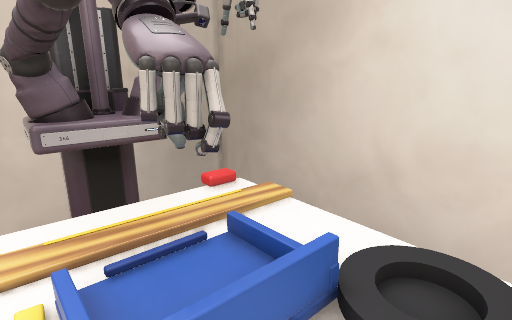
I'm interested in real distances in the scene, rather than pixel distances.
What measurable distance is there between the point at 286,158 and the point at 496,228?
45.25 inches

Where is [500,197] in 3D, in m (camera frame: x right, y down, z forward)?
(0.918, 0.141, 1.155)

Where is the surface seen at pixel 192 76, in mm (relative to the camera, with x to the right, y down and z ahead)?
(-58, -76, 281)

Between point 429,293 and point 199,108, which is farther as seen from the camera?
point 429,293

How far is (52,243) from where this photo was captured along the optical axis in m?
0.51

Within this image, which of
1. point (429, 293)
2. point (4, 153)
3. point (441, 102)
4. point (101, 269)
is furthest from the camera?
point (4, 153)

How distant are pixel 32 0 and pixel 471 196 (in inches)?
59.70

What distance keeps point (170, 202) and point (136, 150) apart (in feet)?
5.27

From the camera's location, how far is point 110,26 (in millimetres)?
1127

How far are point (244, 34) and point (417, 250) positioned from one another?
2007 mm

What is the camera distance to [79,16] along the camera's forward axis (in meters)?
1.06

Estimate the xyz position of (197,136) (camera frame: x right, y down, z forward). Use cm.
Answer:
(-5.6, -2.3, 29.5)

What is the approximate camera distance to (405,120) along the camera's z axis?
1384 mm

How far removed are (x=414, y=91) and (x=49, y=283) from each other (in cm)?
141.0

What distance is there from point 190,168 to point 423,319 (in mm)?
2244

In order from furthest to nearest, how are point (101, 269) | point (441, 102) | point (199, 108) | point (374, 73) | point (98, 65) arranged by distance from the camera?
point (374, 73)
point (441, 102)
point (98, 65)
point (101, 269)
point (199, 108)

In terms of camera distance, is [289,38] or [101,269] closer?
[101,269]

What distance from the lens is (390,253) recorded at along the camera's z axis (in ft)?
1.49

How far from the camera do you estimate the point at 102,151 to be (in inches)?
46.64

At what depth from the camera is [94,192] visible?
3.919ft

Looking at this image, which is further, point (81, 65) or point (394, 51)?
point (394, 51)

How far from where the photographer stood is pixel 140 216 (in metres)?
0.60

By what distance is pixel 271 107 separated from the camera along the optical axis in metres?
2.06
